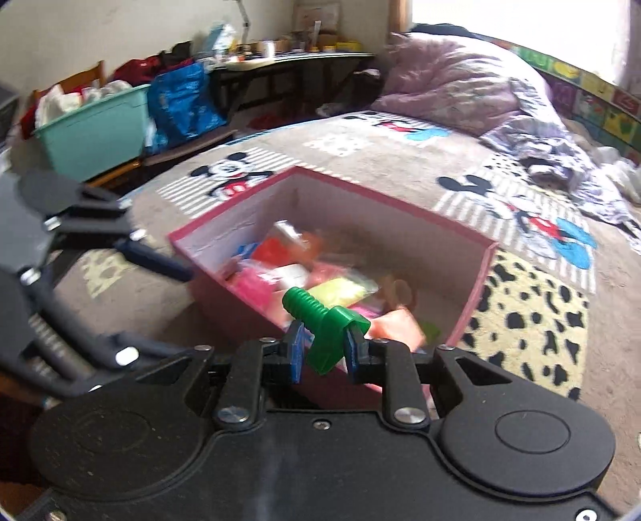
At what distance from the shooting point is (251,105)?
1.763m

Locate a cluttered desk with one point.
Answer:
(289, 60)

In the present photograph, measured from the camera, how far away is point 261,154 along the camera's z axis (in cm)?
71.0

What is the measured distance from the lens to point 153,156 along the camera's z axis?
3.356ft

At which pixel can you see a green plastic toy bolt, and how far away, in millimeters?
(321, 325), 138 millimeters

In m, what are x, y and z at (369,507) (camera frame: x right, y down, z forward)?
(0.007, 0.037, 0.032)

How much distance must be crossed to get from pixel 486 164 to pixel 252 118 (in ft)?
5.297

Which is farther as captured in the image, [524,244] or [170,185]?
[170,185]

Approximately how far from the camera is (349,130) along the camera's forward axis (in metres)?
0.838

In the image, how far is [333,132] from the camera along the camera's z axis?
83.3 cm

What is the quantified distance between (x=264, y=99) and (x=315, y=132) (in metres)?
1.270

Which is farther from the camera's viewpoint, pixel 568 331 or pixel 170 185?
pixel 170 185

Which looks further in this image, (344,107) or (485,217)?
(344,107)

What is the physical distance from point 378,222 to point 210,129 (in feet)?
3.833

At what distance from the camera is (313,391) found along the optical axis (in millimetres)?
228

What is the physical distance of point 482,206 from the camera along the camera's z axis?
20.27 inches

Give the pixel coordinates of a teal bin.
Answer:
(92, 128)

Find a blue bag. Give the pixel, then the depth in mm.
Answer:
[184, 100], 1010 mm

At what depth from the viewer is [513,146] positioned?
2.498 feet

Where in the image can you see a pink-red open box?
(240, 297)

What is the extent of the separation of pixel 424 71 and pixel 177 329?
1.186 meters

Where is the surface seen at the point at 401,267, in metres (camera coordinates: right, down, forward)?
(0.097, 0.010, 0.354)
